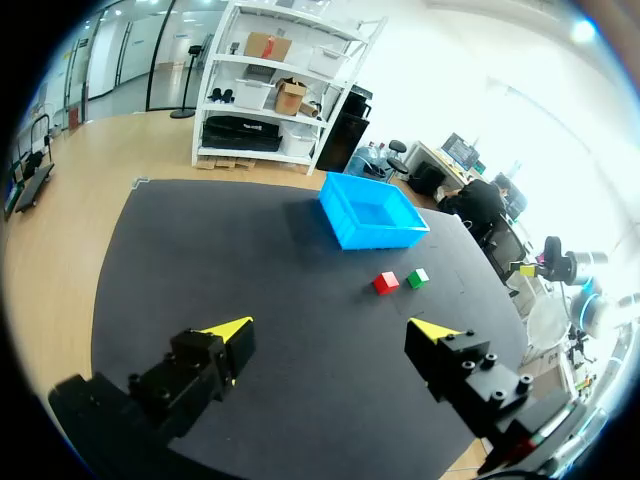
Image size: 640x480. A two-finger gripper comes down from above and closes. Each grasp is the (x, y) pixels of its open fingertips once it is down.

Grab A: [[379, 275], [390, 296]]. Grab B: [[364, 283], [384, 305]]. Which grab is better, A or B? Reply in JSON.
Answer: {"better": "A", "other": "misses"}

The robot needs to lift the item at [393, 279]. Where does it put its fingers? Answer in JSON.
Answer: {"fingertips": [[382, 270], [385, 303]]}

